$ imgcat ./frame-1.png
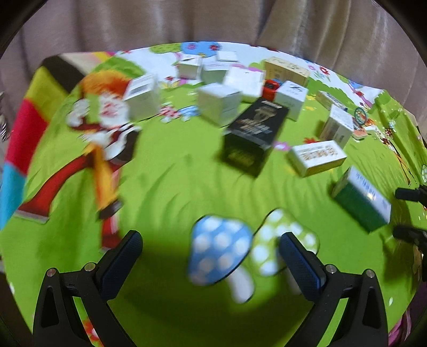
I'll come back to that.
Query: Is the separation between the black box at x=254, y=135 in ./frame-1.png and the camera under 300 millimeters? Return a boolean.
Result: True
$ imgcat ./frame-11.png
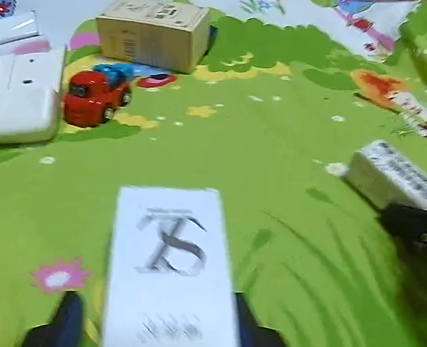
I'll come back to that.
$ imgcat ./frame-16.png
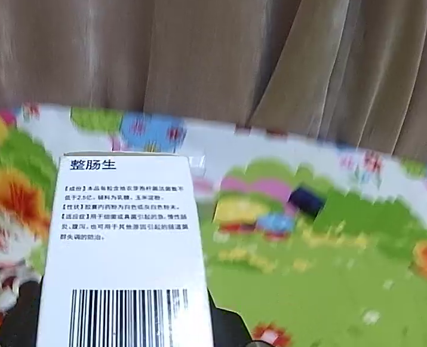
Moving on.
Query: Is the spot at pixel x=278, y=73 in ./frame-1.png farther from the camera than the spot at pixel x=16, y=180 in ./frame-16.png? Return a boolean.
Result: False
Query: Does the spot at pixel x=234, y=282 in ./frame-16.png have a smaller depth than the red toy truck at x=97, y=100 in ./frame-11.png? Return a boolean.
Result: False
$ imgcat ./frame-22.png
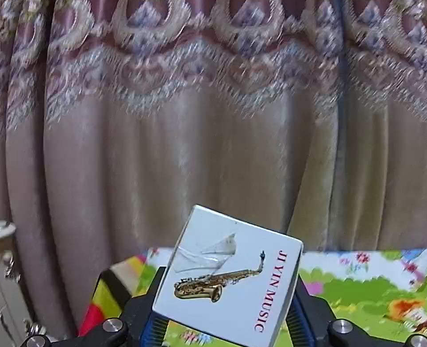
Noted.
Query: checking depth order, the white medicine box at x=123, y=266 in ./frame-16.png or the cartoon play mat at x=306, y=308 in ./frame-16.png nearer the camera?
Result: The white medicine box.
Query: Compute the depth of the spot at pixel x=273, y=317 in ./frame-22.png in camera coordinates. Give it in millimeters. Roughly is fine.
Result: 74 millimeters.
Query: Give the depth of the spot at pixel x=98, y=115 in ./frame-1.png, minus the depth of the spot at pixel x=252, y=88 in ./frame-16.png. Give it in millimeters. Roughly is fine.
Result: -397 millimeters.
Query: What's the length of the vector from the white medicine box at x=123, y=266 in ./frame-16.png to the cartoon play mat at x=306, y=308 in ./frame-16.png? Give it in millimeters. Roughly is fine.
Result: 318 millimeters.
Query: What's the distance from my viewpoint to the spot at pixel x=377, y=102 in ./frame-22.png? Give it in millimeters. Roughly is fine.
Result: 571 millimeters.
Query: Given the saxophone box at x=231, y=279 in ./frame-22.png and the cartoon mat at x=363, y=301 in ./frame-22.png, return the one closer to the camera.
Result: The saxophone box.
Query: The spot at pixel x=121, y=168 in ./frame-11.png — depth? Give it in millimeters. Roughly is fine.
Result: 192 millimeters.
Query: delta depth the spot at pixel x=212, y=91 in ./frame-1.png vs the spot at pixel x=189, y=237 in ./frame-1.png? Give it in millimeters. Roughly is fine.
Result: 52 millimeters.
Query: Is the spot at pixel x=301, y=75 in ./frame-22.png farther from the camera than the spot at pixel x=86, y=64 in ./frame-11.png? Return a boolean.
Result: True
